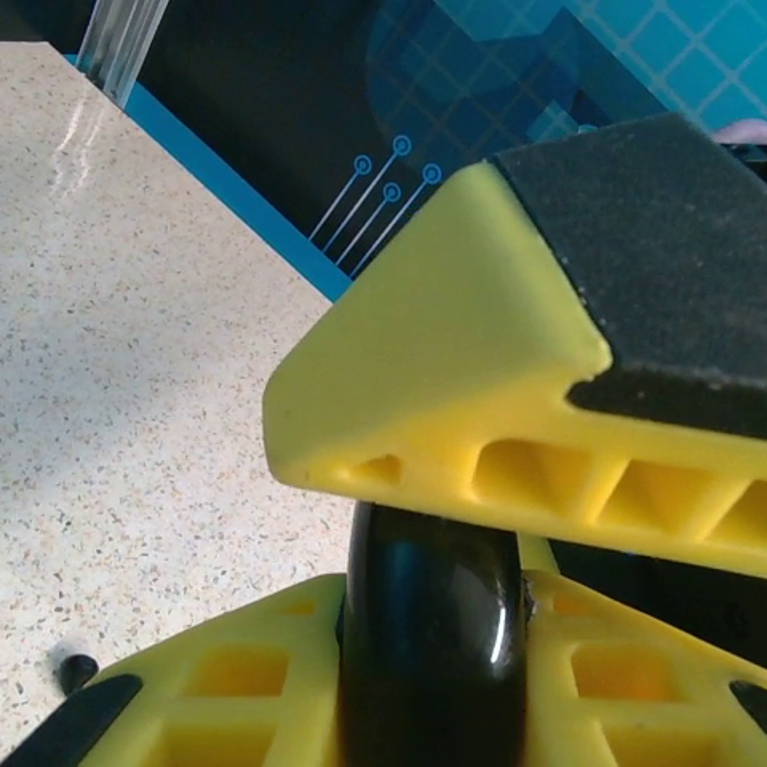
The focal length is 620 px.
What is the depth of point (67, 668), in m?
0.264
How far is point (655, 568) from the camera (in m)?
0.134
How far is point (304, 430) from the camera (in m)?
0.065
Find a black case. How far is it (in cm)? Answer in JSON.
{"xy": [433, 633], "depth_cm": 6.2}
